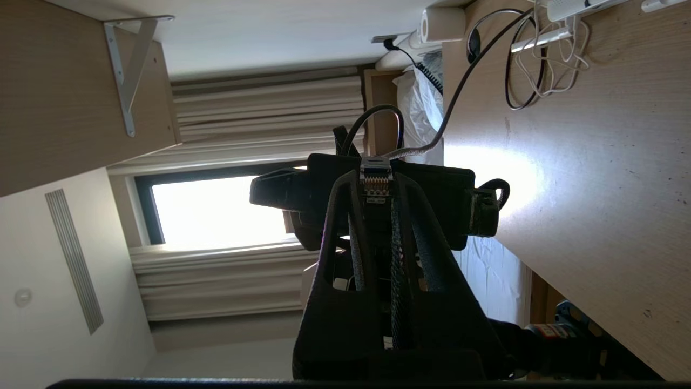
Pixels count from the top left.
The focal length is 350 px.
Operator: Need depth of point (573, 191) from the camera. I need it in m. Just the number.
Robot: 0.529
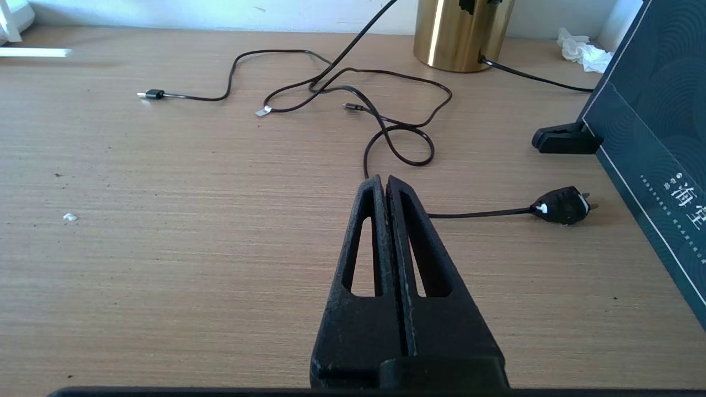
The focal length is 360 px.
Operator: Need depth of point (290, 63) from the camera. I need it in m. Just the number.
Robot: 0.494
